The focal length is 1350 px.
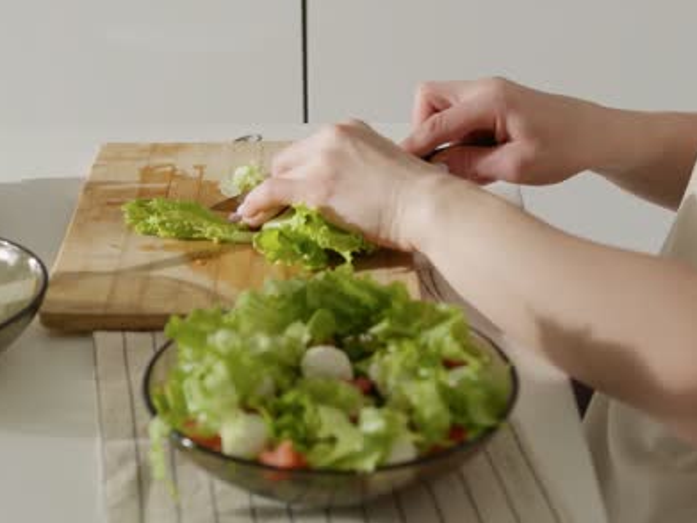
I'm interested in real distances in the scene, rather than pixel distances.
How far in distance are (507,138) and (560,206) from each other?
1455 mm

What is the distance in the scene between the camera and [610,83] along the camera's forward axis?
2767 mm

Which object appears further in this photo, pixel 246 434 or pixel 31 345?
pixel 31 345

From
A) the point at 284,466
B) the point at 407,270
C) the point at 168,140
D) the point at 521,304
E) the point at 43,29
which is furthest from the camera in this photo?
the point at 43,29

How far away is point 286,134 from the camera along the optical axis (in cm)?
159

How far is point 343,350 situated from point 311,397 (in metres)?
0.09

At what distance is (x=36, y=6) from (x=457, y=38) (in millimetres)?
838

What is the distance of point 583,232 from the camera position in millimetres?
2842

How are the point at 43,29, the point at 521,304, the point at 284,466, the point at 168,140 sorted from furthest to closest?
1. the point at 43,29
2. the point at 168,140
3. the point at 521,304
4. the point at 284,466

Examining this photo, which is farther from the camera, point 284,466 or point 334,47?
point 334,47

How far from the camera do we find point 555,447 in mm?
968

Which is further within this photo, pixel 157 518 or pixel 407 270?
pixel 407 270

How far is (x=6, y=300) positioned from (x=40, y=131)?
1.82ft

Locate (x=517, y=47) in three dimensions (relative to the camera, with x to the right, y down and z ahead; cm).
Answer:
(34, -43, 273)

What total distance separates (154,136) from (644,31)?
1438 millimetres

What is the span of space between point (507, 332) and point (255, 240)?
275mm

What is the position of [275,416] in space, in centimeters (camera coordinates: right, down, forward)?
(-4, 9, 83)

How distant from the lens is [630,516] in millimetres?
1228

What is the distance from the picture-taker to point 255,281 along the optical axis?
1179 millimetres

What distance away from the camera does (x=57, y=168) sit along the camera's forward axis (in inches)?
58.6

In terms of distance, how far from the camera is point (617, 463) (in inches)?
49.5

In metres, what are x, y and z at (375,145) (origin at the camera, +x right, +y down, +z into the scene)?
(0.02, -0.10, 1.20)

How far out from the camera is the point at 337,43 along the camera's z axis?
2.71 m
